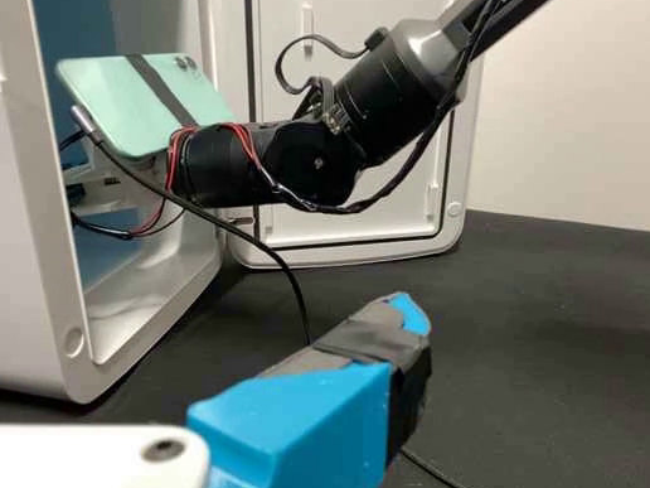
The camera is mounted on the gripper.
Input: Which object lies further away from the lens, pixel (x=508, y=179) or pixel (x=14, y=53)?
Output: pixel (x=508, y=179)
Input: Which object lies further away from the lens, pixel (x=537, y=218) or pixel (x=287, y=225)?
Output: pixel (x=537, y=218)
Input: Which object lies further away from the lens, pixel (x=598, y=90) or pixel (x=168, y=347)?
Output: pixel (x=598, y=90)
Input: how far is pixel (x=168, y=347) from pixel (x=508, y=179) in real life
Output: 49.4 cm
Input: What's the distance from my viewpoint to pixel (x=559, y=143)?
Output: 70.6 cm
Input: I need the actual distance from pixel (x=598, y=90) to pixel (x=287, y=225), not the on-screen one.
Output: 40.3 cm
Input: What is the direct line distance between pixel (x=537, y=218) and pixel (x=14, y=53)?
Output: 63.5 cm
